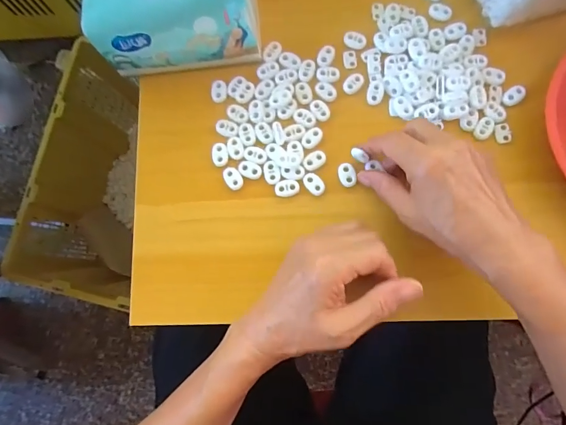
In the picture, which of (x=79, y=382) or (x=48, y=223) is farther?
(x=79, y=382)

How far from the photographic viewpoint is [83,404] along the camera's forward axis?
2.682 ft

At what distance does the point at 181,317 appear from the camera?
34.9 cm

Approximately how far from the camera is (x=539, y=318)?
0.25 metres

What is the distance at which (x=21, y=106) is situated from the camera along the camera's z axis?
0.90 m

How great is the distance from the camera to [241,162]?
1.136ft

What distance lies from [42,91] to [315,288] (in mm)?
997

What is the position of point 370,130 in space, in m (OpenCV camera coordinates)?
(0.083, -0.078, 0.345)

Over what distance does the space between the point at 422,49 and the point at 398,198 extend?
158 millimetres

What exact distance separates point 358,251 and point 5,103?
3.310 ft

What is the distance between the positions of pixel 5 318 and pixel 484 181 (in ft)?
3.23

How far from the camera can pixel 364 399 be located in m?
0.40

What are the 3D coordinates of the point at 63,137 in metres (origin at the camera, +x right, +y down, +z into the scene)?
(-0.417, -0.142, 0.694)

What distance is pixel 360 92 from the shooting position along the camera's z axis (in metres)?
0.35

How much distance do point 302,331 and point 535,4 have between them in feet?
1.10

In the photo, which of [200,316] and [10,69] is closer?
[200,316]

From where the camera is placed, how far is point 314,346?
0.26 metres

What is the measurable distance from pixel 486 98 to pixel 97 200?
0.75m

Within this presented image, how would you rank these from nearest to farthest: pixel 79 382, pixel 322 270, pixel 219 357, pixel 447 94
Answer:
1. pixel 322 270
2. pixel 219 357
3. pixel 447 94
4. pixel 79 382

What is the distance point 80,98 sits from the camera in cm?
71.9

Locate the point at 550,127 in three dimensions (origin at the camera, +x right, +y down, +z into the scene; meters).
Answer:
(0.231, -0.073, 0.316)

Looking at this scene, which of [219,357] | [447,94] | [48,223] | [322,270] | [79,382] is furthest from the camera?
[79,382]

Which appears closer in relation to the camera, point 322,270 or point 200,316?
point 322,270
